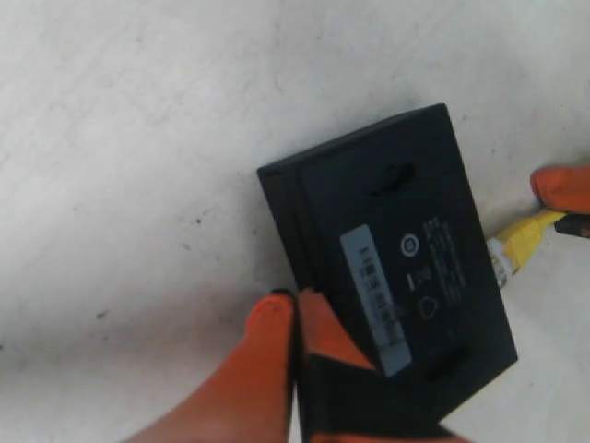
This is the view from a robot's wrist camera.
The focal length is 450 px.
Given the spot at pixel (440, 340) and the spot at pixel (580, 163), return the one closer to the camera. Format: JSON
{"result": "spot at pixel (440, 340)"}

What's the depth to the spot at pixel (490, 219), in mm? Format: JSON
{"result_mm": 180}

Is the spot at pixel (285, 379) at a shallower depth than the spot at pixel (518, 209)? Format: JSON
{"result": true}

